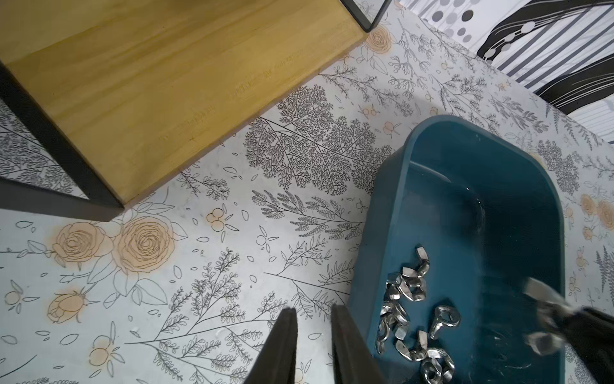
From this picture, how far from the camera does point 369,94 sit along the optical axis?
23.3 cm

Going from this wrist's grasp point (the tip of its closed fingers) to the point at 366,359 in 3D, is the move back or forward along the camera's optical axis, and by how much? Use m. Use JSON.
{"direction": "back", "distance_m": 0.032}

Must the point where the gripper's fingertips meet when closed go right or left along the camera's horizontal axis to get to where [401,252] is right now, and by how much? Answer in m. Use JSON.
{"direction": "right", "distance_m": 0.089}

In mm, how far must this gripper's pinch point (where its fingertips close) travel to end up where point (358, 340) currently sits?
29

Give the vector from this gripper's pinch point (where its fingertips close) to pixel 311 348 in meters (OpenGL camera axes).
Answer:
(0.002, -0.069, -0.082)

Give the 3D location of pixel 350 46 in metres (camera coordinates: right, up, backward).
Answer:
(0.044, 0.145, -0.229)

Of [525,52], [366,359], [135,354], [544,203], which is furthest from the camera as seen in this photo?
[525,52]

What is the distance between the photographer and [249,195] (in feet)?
0.605

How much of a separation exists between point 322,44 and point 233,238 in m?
0.194

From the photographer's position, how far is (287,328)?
0.252 feet

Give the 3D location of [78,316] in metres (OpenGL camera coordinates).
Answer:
(-0.154, -0.077, -0.143)

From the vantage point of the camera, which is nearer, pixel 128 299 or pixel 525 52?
pixel 128 299

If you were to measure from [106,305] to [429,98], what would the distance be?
1.150 feet

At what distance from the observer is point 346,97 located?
22.5 centimetres

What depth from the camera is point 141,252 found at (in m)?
0.158

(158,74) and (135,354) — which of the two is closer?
(135,354)

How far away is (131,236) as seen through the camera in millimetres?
158

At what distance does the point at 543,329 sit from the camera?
177 mm

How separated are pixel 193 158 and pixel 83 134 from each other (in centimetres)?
7.1

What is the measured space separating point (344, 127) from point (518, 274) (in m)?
0.209

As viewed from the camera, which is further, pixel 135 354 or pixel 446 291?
pixel 446 291

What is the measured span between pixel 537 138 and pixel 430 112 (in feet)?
0.573

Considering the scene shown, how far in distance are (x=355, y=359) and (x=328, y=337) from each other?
5.48 inches

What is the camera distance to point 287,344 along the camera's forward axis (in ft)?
0.227

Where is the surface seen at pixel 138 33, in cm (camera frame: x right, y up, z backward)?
(-13.6, 12.0, -17.2)

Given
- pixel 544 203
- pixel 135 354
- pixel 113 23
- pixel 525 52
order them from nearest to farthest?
pixel 135 354 → pixel 113 23 → pixel 544 203 → pixel 525 52

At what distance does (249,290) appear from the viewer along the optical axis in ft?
0.566
